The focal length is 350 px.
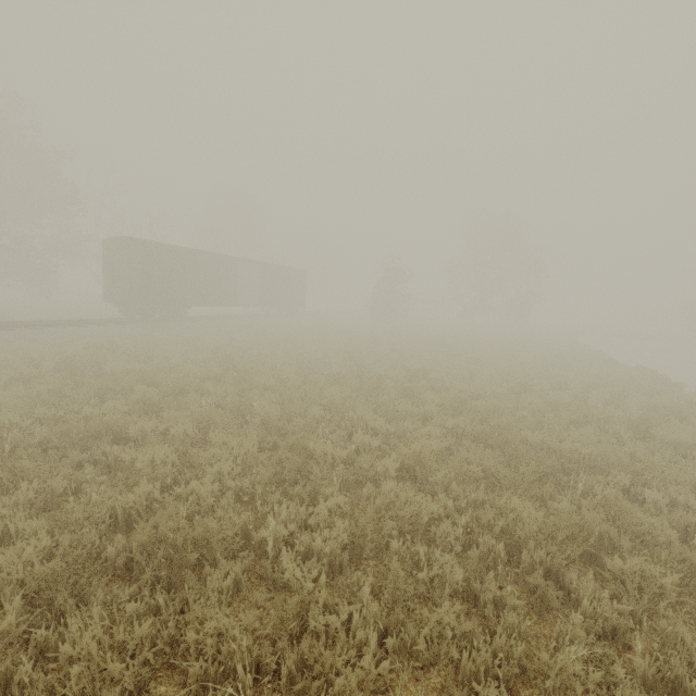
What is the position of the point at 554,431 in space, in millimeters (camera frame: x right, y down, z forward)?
(4349, 1756, 7344)

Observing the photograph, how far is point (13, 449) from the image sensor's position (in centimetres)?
588

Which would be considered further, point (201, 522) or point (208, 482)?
point (208, 482)

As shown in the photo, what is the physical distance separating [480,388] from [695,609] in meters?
8.18

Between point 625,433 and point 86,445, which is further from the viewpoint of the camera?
point 625,433

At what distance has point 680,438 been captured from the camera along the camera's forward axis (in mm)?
7297

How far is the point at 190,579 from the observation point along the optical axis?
3.28m

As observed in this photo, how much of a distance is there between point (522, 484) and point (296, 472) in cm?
359

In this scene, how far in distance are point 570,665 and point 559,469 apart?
3.91 meters

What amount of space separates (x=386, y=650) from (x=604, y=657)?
177cm

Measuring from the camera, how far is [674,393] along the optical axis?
12391 millimetres

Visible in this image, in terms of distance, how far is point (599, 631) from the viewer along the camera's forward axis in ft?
10.4

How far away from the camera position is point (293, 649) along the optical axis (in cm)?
290

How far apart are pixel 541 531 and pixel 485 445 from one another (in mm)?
2767

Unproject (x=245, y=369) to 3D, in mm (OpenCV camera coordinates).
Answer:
(-3463, 715, 11727)

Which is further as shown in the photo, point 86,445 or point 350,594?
point 86,445

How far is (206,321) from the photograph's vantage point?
82.4 ft

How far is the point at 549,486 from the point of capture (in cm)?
563

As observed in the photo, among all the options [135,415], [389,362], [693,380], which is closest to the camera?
[135,415]

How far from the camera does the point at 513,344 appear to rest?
2348cm

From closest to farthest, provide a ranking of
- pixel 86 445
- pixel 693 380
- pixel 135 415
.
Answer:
pixel 86 445
pixel 135 415
pixel 693 380

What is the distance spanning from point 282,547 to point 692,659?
376cm
